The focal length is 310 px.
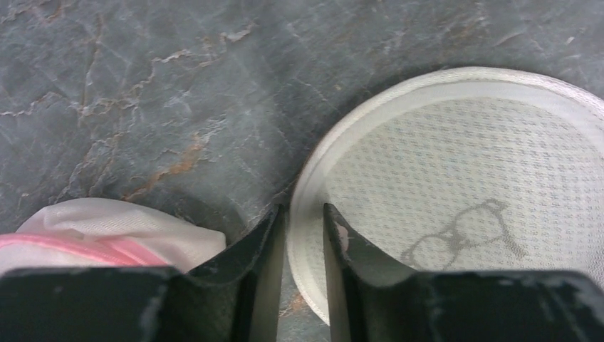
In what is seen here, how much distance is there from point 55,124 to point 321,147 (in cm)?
13.4

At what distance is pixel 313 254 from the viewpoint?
15.8 cm

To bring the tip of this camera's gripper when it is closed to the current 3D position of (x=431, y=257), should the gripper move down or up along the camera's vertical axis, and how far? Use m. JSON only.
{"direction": "down", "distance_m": 0.024}

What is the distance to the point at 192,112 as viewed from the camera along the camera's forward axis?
143 mm

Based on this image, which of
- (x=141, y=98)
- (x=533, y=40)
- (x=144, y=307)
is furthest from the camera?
(x=141, y=98)

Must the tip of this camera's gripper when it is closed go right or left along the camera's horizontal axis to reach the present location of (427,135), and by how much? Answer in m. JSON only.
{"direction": "right", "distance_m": 0.053}

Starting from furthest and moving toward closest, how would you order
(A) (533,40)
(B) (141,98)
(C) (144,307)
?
(B) (141,98), (A) (533,40), (C) (144,307)

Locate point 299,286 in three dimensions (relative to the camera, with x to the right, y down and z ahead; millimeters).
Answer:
(-4, 62, 165)

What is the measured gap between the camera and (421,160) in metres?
0.14

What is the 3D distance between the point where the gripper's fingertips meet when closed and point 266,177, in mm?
24

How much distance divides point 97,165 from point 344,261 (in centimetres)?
14.5

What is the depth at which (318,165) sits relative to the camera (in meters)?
0.14

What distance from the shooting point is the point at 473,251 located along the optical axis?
150 mm

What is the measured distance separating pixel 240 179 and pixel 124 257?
0.202 ft

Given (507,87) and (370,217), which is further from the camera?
(370,217)

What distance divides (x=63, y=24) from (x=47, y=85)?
31 millimetres

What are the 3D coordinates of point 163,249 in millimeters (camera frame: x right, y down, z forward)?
(-64, 34, 137)

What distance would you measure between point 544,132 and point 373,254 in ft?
0.32

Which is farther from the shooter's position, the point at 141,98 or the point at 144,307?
the point at 141,98

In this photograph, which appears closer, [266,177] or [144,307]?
[144,307]

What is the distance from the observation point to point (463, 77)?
0.12m

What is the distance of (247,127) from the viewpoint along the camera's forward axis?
0.14m

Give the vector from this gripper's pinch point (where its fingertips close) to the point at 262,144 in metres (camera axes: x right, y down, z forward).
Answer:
(-0.019, -0.032, -0.005)

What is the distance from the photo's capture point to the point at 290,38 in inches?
4.99

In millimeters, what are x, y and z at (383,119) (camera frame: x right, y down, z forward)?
(32, -22, 130)

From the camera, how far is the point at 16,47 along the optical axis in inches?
5.54
